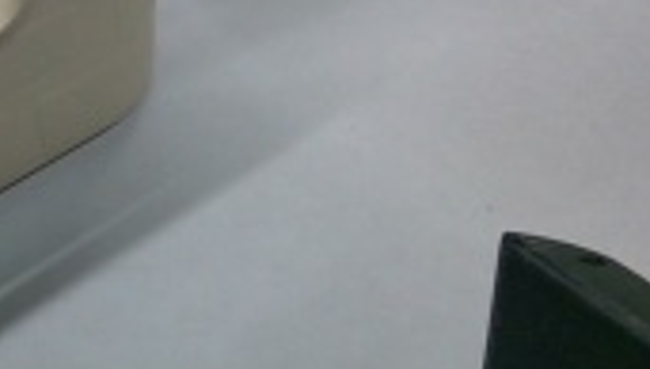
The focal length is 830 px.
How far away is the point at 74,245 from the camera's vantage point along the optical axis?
0.593 ft

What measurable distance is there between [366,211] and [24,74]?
0.08 m

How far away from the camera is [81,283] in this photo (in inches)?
6.86

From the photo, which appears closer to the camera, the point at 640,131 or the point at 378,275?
the point at 378,275

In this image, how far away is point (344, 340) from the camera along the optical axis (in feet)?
0.57

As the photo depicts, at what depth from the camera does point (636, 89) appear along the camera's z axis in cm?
23.6

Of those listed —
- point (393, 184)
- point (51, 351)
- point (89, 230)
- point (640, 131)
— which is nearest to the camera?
point (51, 351)

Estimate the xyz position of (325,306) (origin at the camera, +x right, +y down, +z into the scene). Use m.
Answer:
(-0.001, 0.026, 0.179)

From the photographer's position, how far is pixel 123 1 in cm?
17.8

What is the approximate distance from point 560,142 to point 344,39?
63 mm

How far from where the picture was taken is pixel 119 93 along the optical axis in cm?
19.7

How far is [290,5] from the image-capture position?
0.25m

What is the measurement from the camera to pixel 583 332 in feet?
0.29

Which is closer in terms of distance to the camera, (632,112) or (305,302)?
(305,302)

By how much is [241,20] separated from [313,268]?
0.09m

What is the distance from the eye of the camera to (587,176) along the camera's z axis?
0.21 m

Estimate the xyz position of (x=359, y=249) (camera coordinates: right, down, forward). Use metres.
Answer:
(0.007, 0.015, 0.191)

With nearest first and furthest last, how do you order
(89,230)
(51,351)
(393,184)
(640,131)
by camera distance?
(51,351) → (89,230) → (393,184) → (640,131)

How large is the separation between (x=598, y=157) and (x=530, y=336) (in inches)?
5.09

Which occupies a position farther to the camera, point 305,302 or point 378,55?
point 378,55

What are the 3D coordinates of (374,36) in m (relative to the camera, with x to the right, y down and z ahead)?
(0.012, -0.041, 0.240)

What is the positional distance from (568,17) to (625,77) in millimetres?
27

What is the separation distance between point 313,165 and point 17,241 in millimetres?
74
